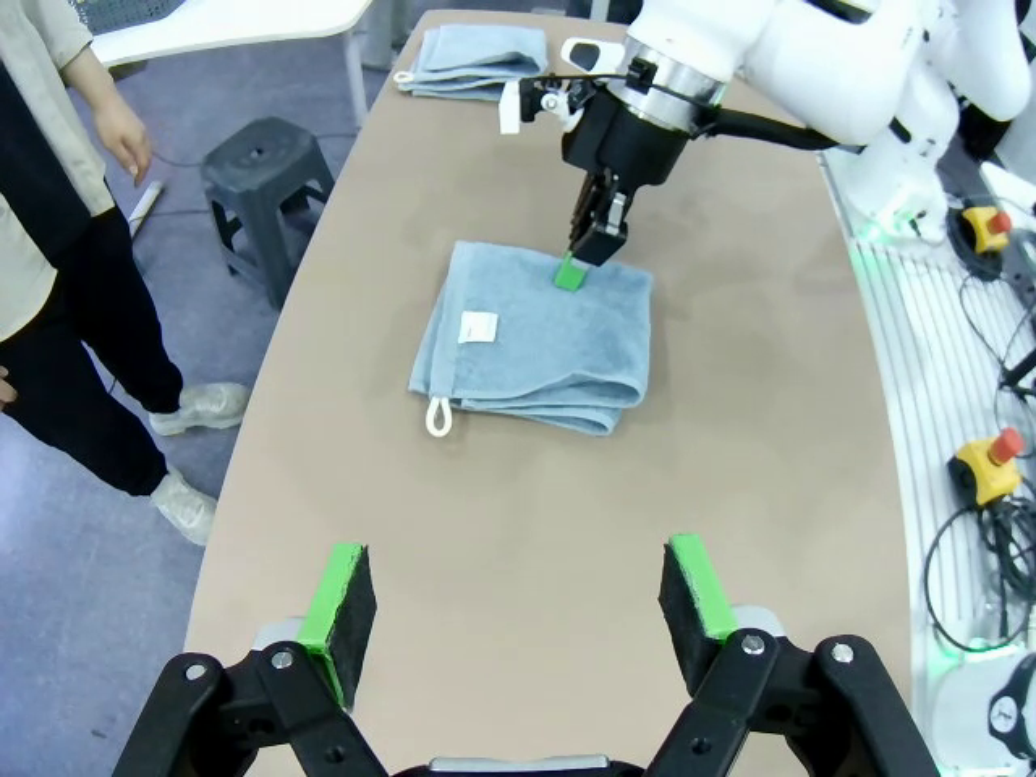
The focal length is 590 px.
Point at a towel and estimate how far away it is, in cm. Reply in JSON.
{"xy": [523, 347], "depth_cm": 50.4}
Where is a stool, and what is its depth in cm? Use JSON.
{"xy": [256, 177], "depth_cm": 124.1}
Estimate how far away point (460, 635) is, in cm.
39.9
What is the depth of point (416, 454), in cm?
46.3
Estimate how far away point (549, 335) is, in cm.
51.0
